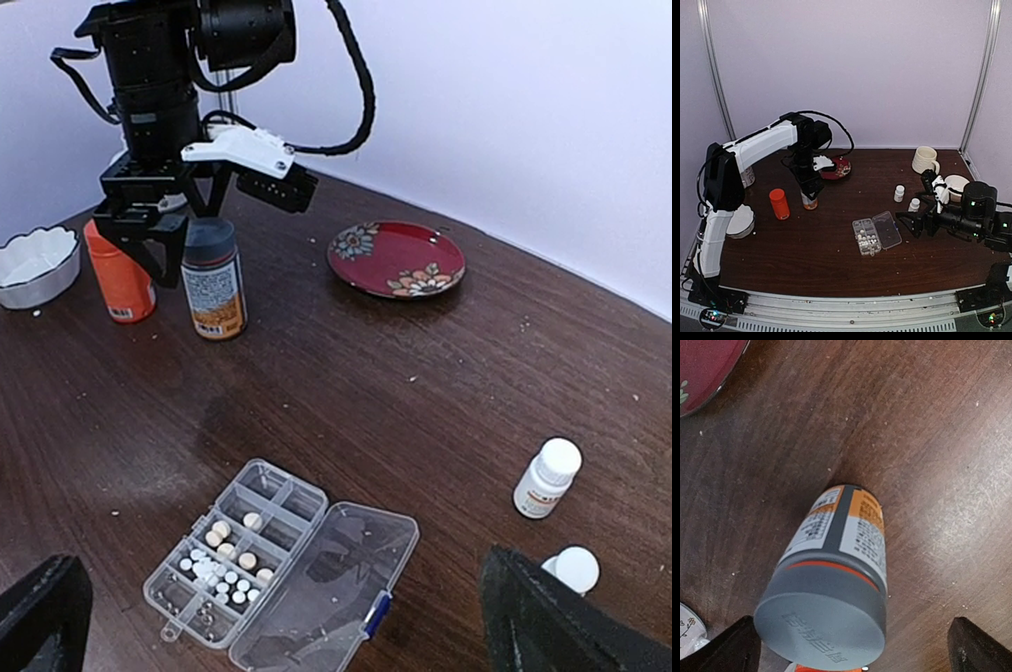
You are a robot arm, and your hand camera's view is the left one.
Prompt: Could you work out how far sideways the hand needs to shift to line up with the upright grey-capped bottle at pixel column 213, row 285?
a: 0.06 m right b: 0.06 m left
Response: b: 0.06 m left

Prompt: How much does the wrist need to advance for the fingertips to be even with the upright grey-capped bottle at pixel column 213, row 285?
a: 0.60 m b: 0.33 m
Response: b: 0.33 m

